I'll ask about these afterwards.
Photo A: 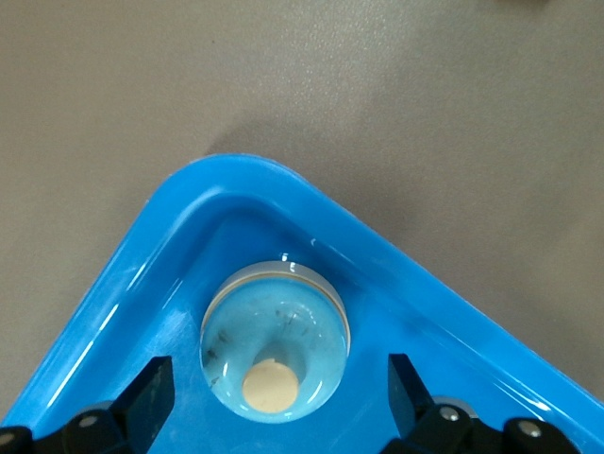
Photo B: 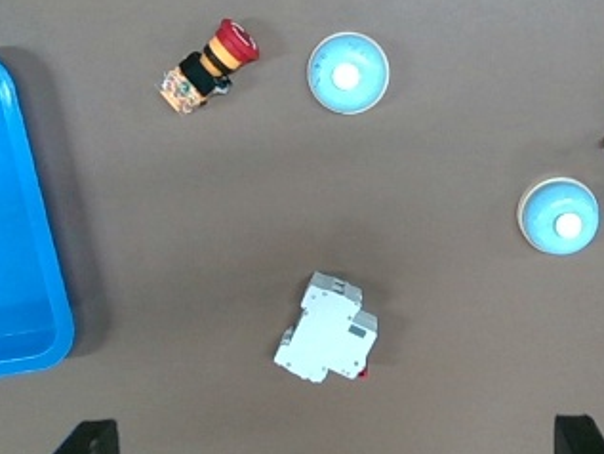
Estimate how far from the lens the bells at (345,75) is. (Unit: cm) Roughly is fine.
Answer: 54 centimetres
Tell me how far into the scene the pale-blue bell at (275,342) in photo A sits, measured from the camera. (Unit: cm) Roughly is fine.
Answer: 13 centimetres
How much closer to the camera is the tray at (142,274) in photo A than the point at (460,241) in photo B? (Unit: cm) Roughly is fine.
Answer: 48 centimetres
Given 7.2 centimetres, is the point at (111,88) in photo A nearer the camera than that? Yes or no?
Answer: no
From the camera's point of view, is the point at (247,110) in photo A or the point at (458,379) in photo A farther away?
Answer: the point at (458,379) in photo A
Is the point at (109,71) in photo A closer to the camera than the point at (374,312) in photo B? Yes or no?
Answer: yes
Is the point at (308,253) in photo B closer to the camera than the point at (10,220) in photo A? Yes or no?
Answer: no
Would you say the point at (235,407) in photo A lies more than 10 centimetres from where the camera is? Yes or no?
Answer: yes
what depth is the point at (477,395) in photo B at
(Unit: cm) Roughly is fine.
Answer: 64 centimetres
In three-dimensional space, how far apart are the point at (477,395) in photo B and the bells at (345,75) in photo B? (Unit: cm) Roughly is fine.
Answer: 30 centimetres
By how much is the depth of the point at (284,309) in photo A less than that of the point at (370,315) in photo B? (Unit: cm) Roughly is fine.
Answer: 47 centimetres
